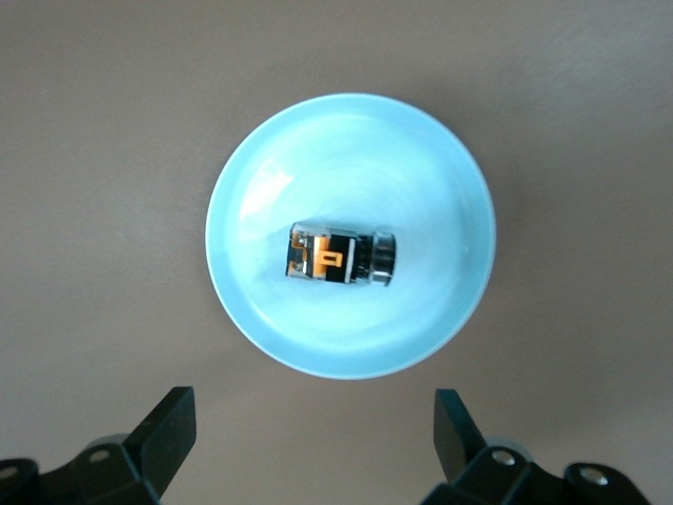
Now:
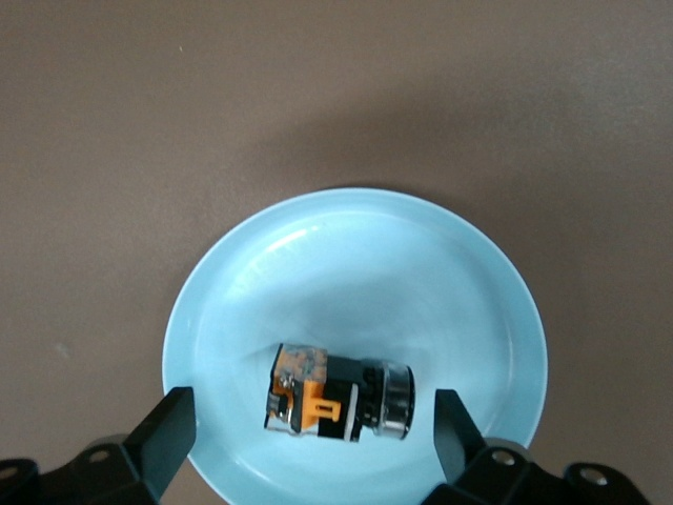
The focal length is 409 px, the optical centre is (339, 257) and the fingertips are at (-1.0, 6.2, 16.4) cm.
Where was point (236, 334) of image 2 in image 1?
[259, 217]
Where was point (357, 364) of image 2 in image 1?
[353, 232]
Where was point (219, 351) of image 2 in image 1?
[246, 232]
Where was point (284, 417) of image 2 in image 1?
[300, 266]
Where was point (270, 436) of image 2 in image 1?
[290, 282]
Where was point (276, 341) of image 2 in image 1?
[290, 222]
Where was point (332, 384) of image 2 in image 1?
[335, 239]
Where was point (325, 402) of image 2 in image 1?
[330, 253]
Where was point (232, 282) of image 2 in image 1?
[255, 175]
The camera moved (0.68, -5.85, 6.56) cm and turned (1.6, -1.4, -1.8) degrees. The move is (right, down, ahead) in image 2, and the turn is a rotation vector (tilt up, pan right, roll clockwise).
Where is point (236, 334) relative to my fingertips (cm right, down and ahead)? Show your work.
Match in image 1: (259, 217)
Lens distortion: small
Without the rotation = (259, 217) rotated by (-1.6, 1.4, 1.8) degrees = (271, 226)
Parallax in y = 226 − 334 = -108 px
Pixels from centre = 226 − 257 = -31 px
Depth = (focal length × move down − pixels from centre × move ahead) / parallax = (409 × (-5.85) − (-31) × 6.56) / (-108) = (-2392.65 − (-203.36)) / (-108) = -2189.29 / (-108) = 20.3 cm
Right of the camera = (x − centre x) × depth / focal length = (236 − 339) × 20.3 / 409 = -5.1 cm
Down from the camera = (y − centre y) × depth / focal length = (334 − 257) × 20.3 / 409 = 3.8 cm
Offset = (right, down, depth) − fingertips = (-5.1, 3.8, 20.3) − (-1.0, 6.2, 16.4) = (-4.1, -2.4, 3.9) cm
Between the fingers? no
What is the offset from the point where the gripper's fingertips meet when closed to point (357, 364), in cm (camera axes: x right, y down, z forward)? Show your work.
Match in image 1: (353, 232)
Lens distortion: small
Without the rotation = (353, 232) rotated by (-1.6, 1.4, 1.8) degrees = (364, 244)
Parallax in y = 244 − 364 = -120 px
Pixels from centre = 244 − 257 = -13 px
Depth = (focal length × move down − pixels from centre × move ahead) / parallax = (409 × (-5.85) − (-13) × 6.56) / (-120) = (-2392.65 − (-85.28)) / (-120) = -2307.37 / (-120) = 19.2 cm
Right of the camera = (x − centre x) × depth / focal length = (357 − 339) × 19.2 / 409 = 0.8 cm
Down from the camera = (y − centre y) × depth / focal length = (364 − 257) × 19.2 / 409 = 5.0 cm
Offset = (right, down, depth) − fingertips = (0.8, 5.0, 19.2) − (-1.0, 6.2, 16.4) = (1.8, -1.2, 2.8) cm
Between the fingers? no
